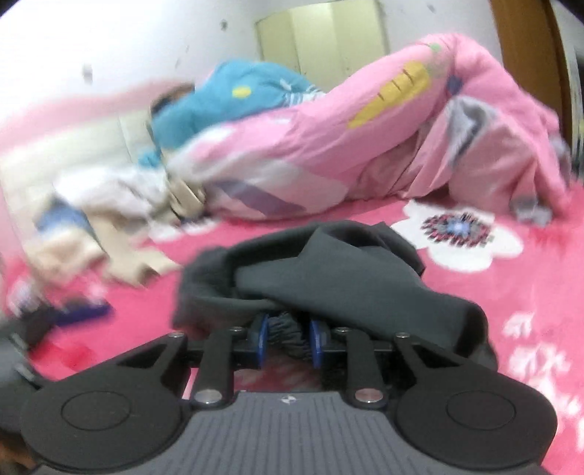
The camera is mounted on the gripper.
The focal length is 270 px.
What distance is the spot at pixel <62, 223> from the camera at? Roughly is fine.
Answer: Approx. 17 inches
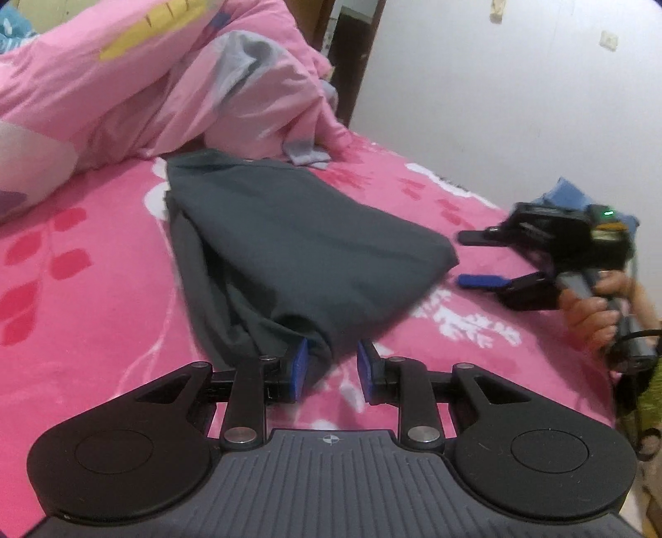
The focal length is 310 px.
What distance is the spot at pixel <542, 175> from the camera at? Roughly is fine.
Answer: Approx. 42 inches
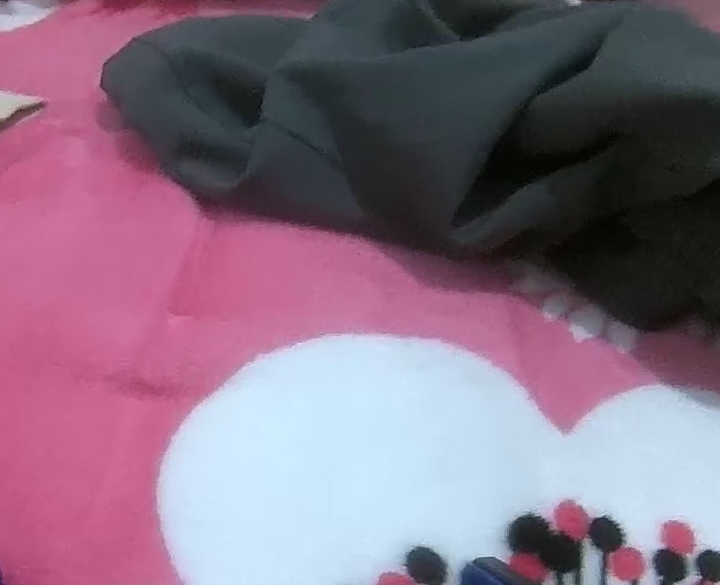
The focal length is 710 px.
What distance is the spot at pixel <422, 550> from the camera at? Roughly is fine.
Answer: Approx. 6 inches
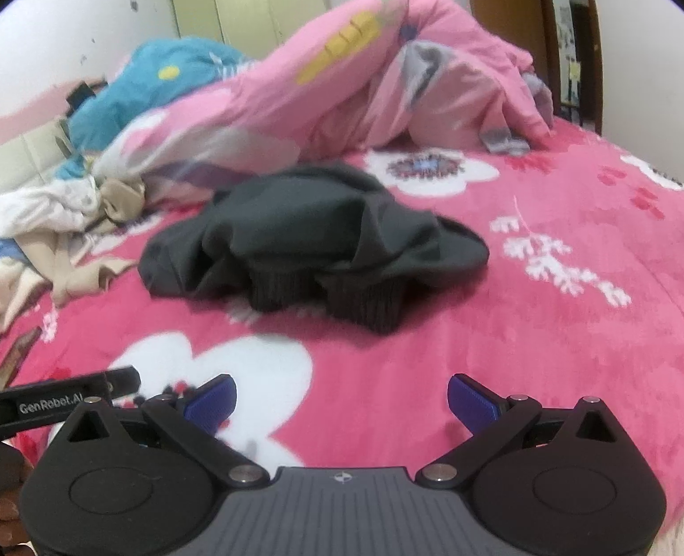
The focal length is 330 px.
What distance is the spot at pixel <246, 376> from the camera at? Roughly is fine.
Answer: Approx. 8 inches
